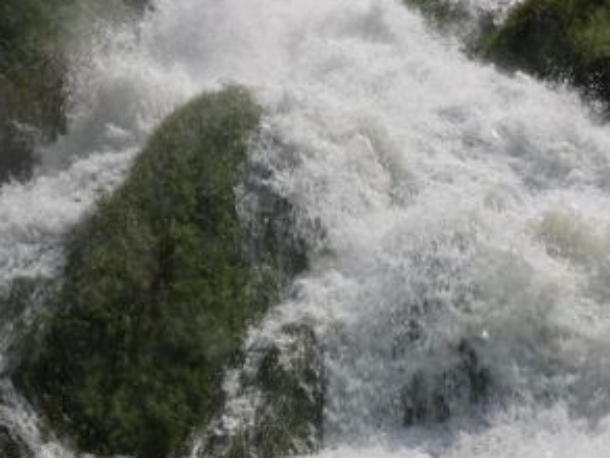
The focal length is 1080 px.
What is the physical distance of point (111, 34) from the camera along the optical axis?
13861mm

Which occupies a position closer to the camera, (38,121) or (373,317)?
(373,317)

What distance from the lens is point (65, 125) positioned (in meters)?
12.6

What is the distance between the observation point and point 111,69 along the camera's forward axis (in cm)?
1316

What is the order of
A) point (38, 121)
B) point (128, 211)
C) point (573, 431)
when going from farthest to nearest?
point (38, 121), point (128, 211), point (573, 431)

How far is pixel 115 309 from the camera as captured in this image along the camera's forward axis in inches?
379

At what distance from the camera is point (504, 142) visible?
1262 cm

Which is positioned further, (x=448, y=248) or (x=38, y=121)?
(x=38, y=121)

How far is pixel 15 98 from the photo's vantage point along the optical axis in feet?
41.1

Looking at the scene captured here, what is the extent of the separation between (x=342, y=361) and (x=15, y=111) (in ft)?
17.4

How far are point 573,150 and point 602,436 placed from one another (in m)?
4.68

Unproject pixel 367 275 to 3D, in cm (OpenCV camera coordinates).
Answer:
(59, 44, 1012)

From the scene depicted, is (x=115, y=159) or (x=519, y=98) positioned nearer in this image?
(x=115, y=159)

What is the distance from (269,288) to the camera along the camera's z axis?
33.4 feet

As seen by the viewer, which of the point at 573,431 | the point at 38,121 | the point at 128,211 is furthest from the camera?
the point at 38,121

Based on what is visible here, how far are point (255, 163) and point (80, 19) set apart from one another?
156 inches

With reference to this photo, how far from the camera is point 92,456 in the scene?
343 inches

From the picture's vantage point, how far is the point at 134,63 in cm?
1335

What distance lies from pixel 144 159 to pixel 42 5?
150 inches

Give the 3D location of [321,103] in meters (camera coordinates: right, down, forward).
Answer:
(0.19, -1.35, 11.78)

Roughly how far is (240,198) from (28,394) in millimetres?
2982

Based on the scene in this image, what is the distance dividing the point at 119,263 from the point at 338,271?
6.69ft

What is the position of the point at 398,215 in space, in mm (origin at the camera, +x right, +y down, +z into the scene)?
(941, -131, 10822)
